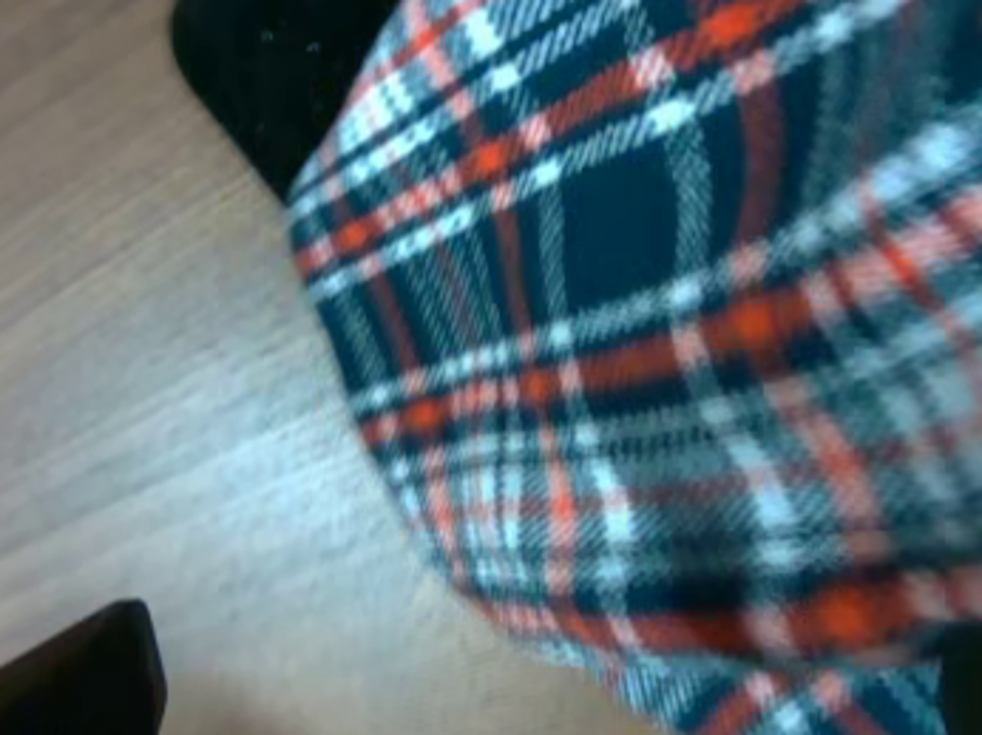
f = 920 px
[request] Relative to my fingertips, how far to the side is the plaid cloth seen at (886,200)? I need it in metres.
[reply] 0.029 m right
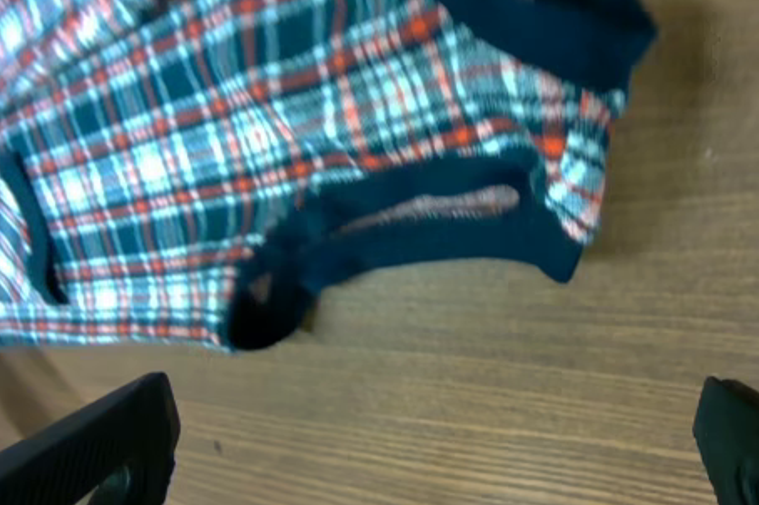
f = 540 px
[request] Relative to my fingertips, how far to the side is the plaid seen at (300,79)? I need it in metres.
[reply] 0.060 m left
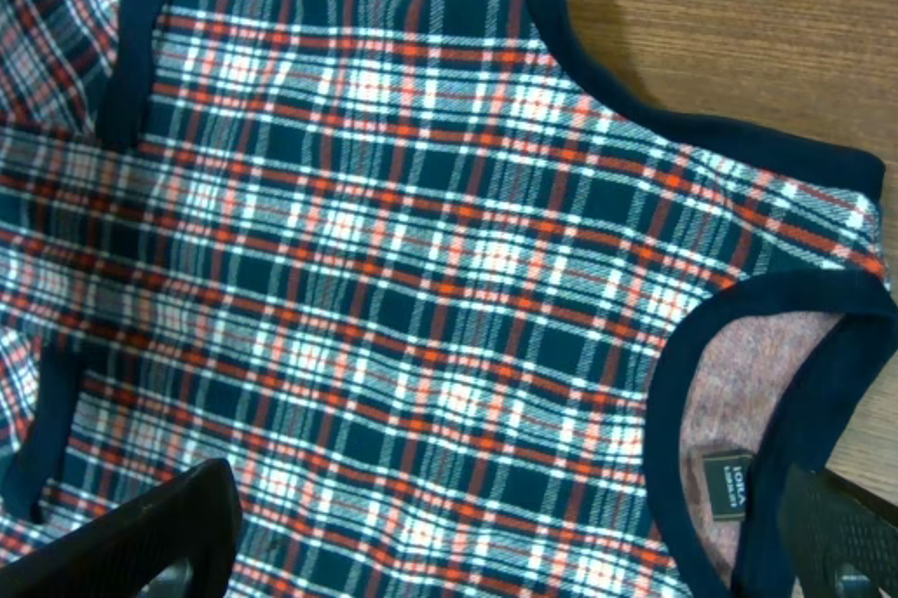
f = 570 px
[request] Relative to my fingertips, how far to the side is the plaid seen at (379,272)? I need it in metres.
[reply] 0.076 m left
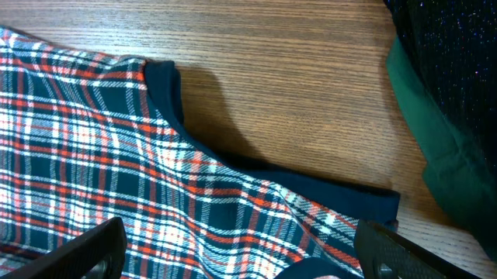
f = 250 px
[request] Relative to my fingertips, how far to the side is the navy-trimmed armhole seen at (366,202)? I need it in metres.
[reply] 0.075 m right
